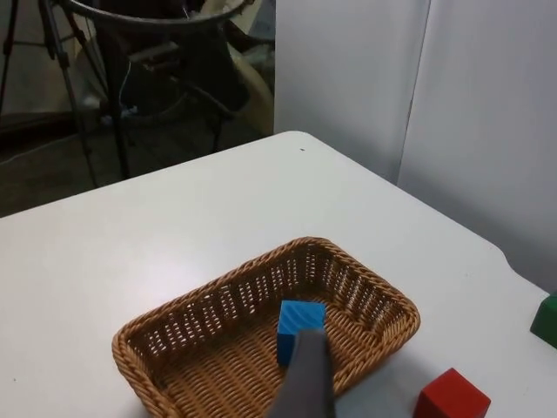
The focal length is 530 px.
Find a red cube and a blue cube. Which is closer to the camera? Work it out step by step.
Red cube: at (449, 396), depth ≈ 51.6 cm
Blue cube: at (298, 315), depth ≈ 57.5 cm
Compare the depths: 51.6 < 57.5
Closer to the camera: red cube
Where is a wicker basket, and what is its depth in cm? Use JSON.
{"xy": [196, 357], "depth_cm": 59.6}
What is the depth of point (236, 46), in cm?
203.0
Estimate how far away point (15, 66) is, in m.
2.27
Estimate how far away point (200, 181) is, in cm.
91.7
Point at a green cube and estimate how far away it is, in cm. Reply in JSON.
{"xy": [544, 326], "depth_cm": 63.9}
